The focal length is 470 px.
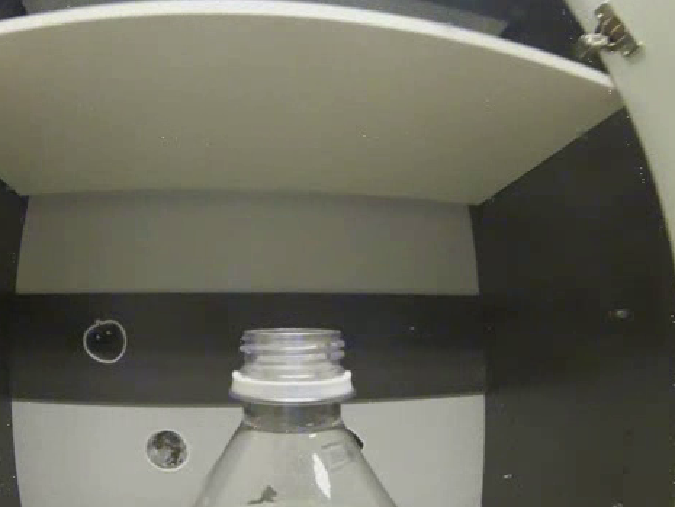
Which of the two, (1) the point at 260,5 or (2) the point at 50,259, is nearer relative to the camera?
(1) the point at 260,5

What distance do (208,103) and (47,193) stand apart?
22.8cm

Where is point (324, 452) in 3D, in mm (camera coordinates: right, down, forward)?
(-3, 58, 111)

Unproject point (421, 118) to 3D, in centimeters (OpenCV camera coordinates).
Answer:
(6.1, -11.2, 32.5)

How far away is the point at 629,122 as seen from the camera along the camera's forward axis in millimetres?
274

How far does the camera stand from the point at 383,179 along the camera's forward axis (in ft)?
1.41

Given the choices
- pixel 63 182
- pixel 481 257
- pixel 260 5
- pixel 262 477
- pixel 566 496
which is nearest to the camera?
pixel 262 477

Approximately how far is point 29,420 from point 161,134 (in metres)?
0.31

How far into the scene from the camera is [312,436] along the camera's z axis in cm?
11.3

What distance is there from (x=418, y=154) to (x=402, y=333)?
0.20 metres

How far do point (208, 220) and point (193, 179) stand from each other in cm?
5.0

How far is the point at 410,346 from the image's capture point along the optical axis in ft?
1.47

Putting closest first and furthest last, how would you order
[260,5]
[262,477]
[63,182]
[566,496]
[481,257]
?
1. [262,477]
2. [260,5]
3. [566,496]
4. [63,182]
5. [481,257]

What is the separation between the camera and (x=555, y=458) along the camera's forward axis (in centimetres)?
32.4

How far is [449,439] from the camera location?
43.0 centimetres

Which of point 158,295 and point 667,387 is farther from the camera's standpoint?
point 158,295

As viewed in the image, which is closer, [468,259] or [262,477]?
[262,477]

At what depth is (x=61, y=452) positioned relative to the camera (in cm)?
33.4

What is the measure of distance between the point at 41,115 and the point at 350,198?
0.31 metres

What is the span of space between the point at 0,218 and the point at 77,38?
0.754 ft

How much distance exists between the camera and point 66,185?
1.247ft

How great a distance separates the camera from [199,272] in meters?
0.42

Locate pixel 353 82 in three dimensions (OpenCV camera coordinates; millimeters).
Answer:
(11, -124, 280)
